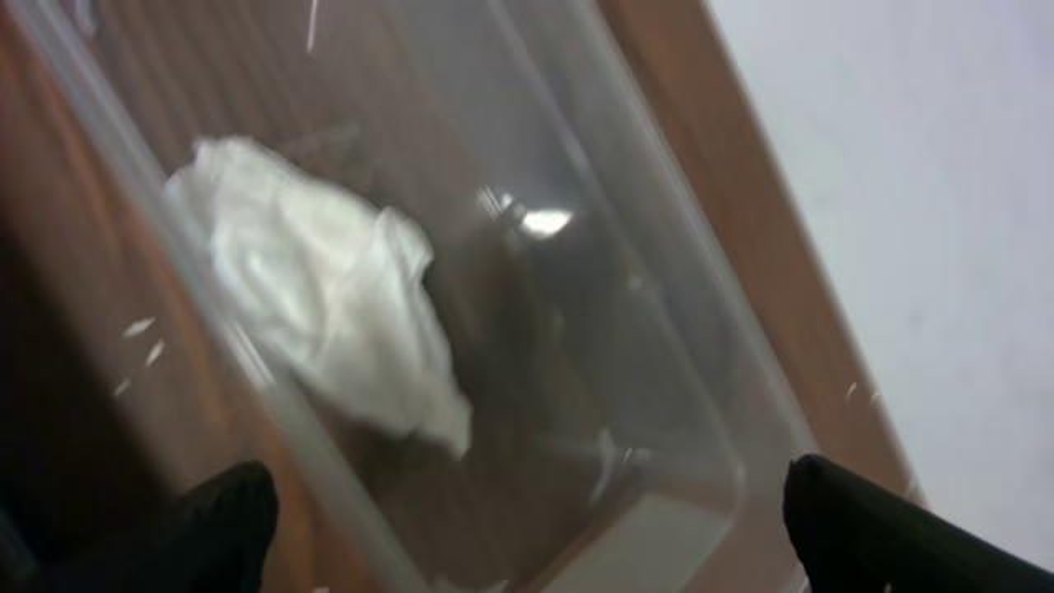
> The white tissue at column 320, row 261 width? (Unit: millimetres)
about 66 millimeters
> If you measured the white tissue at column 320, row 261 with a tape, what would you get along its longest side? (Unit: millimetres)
about 126 millimeters
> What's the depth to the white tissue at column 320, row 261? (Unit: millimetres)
about 188 millimeters
